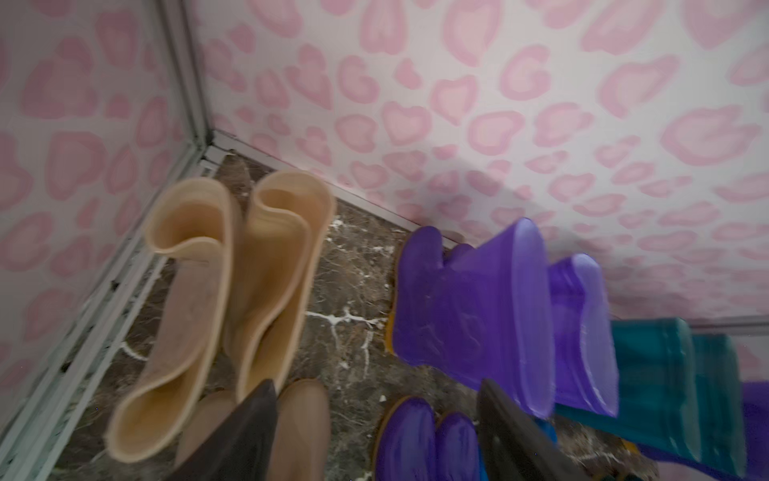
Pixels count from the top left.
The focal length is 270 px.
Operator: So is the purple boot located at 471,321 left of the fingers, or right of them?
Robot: right
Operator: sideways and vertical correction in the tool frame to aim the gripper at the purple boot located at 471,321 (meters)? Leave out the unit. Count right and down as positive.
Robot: (0.102, 0.116)
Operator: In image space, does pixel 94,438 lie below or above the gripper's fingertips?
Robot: below
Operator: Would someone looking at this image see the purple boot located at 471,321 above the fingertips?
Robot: yes
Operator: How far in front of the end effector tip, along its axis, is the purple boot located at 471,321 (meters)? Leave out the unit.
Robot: 0.158
